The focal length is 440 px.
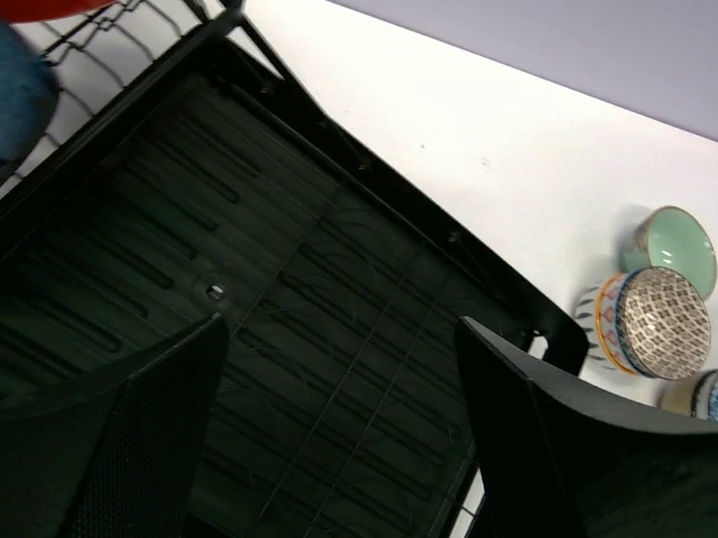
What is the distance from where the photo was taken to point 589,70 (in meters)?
0.550

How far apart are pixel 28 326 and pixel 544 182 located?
1.771 ft

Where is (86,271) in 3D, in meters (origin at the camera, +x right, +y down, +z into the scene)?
(-0.200, 0.000, 0.323)

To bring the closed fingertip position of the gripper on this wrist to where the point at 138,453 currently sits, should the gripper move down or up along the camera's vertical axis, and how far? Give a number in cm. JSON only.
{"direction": "down", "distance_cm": 2.0}

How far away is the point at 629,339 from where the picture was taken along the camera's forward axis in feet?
1.406

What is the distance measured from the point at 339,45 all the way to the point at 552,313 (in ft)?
1.154

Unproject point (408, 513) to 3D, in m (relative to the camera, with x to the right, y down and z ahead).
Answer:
(0.044, 0.207, 0.372)

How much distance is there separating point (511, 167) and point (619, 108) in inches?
9.28

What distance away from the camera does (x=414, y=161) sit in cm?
47.9

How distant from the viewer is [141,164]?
0.349 m

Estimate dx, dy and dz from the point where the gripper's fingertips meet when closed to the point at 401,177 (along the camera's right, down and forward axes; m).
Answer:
(0.040, -0.092, 0.195)

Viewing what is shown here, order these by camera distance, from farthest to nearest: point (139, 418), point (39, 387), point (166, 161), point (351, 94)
point (351, 94) → point (166, 161) → point (39, 387) → point (139, 418)

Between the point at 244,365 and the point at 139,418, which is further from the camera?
the point at 244,365

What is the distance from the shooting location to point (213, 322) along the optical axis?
0.448ft

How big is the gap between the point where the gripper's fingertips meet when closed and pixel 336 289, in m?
0.243

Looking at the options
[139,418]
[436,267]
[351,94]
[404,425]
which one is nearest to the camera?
[139,418]

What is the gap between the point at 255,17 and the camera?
44.3 cm

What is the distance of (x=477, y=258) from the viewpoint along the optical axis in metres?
0.375

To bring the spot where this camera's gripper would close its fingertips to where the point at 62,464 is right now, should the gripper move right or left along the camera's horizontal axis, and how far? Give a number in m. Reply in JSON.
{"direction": "left", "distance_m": 0.040}

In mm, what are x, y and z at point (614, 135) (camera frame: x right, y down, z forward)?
(356, -190, 603)

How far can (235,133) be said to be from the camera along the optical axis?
14.94 inches

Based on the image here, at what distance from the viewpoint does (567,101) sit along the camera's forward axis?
0.581m

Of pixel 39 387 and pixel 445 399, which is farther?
pixel 445 399

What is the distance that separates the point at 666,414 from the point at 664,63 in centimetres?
62.6

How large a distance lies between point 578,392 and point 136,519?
0.093 meters

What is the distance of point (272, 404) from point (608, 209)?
493mm

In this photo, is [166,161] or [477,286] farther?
[477,286]
